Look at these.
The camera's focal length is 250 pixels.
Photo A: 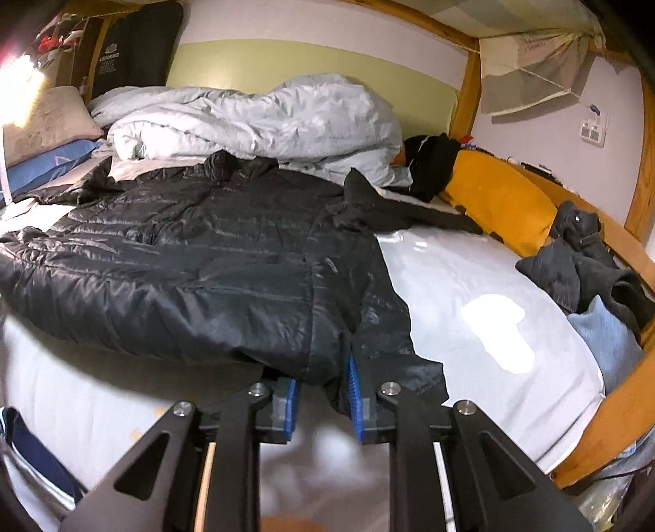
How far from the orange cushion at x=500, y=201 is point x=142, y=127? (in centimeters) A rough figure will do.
~116 cm
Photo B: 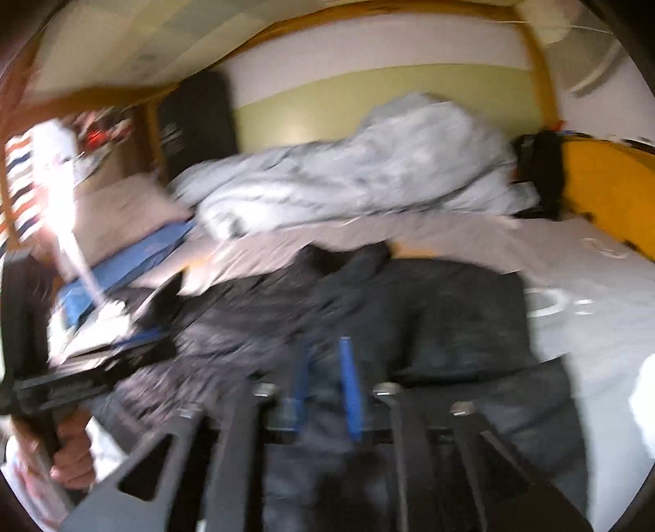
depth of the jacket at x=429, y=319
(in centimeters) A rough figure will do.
~25 cm
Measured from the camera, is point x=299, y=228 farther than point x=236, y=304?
yes
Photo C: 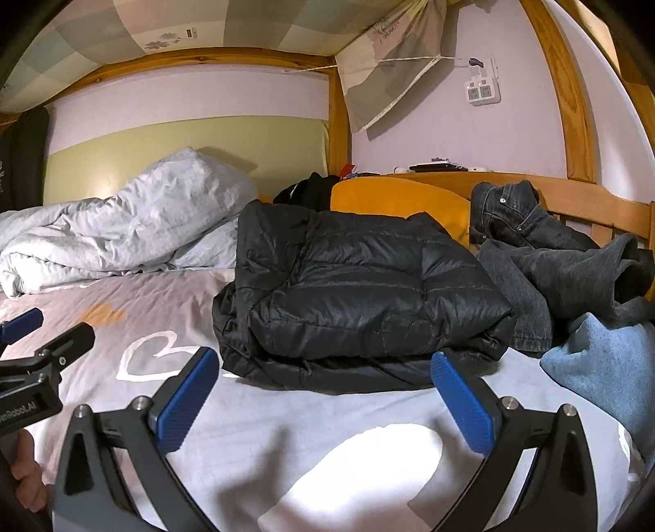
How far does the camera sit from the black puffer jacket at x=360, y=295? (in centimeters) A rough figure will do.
~19 cm
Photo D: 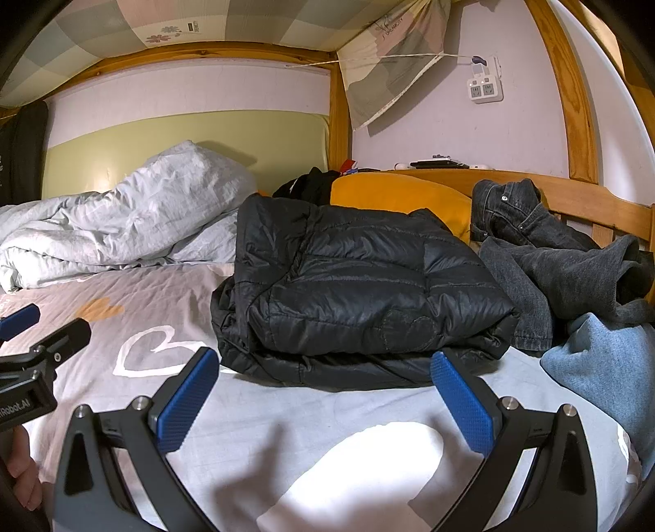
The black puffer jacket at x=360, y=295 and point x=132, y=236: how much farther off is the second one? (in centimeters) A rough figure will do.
~31 cm
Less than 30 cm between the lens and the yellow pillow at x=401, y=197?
no
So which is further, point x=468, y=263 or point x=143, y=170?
point x=143, y=170
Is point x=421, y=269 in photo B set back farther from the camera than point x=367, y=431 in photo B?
yes
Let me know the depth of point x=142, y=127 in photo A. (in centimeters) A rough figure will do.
~56 cm
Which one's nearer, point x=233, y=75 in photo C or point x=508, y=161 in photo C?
point x=508, y=161 in photo C
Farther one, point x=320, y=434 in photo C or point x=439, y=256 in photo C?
point x=439, y=256 in photo C
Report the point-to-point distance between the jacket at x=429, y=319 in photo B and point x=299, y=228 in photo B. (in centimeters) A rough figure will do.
~55 cm
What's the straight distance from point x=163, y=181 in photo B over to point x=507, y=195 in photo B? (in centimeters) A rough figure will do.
~157 cm
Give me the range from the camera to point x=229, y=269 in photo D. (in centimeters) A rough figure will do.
~53 cm
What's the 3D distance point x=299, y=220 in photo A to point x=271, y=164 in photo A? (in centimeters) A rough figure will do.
~31 cm
